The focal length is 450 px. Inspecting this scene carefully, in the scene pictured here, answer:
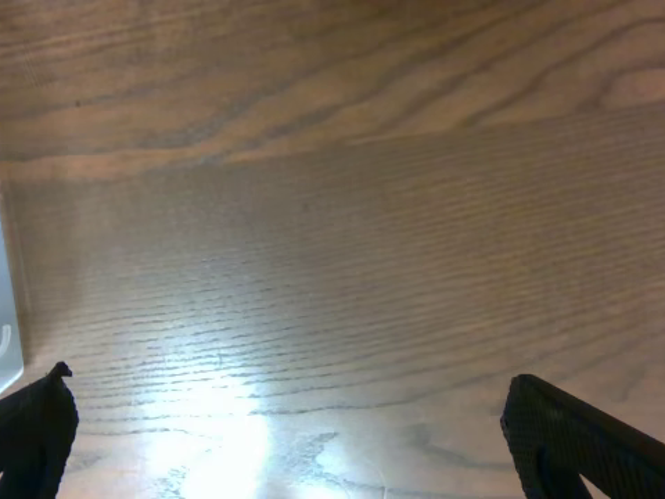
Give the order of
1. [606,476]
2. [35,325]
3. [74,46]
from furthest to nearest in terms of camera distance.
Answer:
[35,325] > [74,46] > [606,476]

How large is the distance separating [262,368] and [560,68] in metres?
0.249

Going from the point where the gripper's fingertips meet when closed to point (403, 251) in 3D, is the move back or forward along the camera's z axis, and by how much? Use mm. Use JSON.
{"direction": "forward", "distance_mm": 184}

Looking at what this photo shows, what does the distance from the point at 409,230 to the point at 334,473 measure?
0.167 m

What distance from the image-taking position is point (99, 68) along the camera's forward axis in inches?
10.00

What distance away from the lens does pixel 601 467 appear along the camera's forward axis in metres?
0.073

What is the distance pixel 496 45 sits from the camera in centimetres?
26.3

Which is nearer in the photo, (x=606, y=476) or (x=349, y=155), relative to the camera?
(x=606, y=476)

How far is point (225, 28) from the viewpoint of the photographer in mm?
254

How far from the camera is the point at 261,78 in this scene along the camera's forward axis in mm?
259

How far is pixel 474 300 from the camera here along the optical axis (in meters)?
0.285

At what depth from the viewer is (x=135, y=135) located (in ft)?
0.856

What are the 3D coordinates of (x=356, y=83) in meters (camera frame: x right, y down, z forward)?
(0.013, -0.096, 0.262)

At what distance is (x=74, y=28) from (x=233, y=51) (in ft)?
0.318

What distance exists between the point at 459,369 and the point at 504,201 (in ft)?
0.350

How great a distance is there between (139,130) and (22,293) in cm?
13.2

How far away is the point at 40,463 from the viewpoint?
0.079m

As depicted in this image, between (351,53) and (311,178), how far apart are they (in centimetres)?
7.4

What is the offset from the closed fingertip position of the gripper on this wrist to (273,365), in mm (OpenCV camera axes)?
(-28, 40, 192)

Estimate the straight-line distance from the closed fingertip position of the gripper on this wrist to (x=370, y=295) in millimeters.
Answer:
191

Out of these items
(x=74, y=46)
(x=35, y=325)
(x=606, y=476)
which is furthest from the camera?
(x=35, y=325)

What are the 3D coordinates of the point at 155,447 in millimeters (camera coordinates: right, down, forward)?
(-119, 133, 292)

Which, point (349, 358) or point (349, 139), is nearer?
point (349, 139)

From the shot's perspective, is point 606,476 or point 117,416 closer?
point 606,476

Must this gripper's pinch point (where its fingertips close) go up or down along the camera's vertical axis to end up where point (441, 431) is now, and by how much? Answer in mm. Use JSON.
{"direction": "down", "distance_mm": 83}

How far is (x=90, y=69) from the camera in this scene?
25.4 cm

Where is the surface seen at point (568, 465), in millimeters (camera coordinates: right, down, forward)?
(41, 37, 82)
